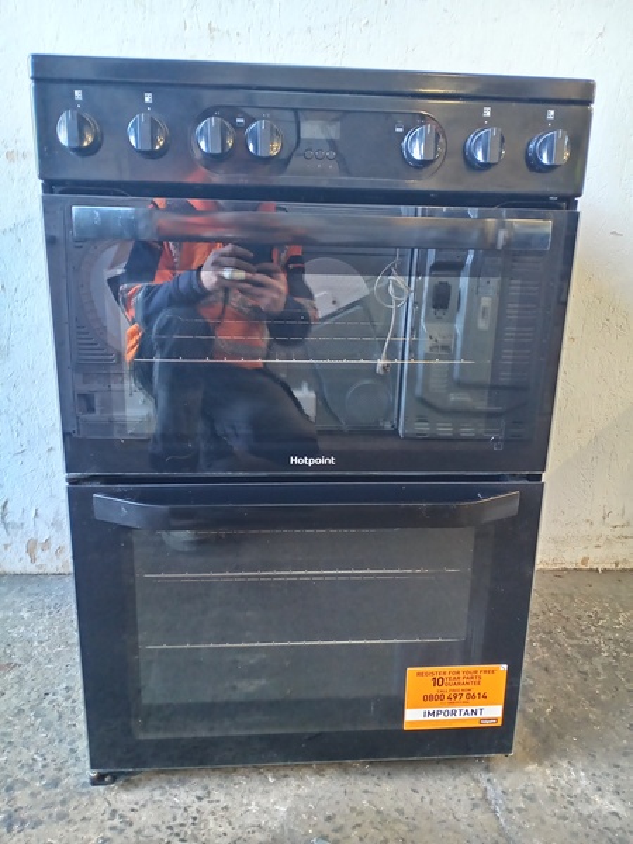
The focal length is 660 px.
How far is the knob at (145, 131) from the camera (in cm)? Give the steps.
Edges: (148, 111), (148, 156)
Real span ≈ 4.7 cm
Span in the image = 156 − 111 = 45 px
Distance from the camera = focal length × real span / span in the image = 660 × 4.7 / 45 = 68.9 cm
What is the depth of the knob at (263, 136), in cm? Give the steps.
Edges: (263, 118), (263, 159)
Real span ≈ 4.3 cm
Span in the image = 159 − 118 = 41 px
Distance from the camera = focal length × real span / span in the image = 660 × 4.3 / 41 = 69.2 cm
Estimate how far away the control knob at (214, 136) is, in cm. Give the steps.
Edges: (214, 115), (214, 158)
Real span ≈ 4.5 cm
Span in the image = 158 − 115 = 43 px
Distance from the camera = focal length × real span / span in the image = 660 × 4.5 / 43 = 69.1 cm
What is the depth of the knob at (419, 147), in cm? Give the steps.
Edges: (421, 123), (421, 168)
Real span ≈ 4.8 cm
Span in the image = 168 − 123 = 45 px
Distance from the camera = focal length × real span / span in the image = 660 × 4.8 / 45 = 70.4 cm
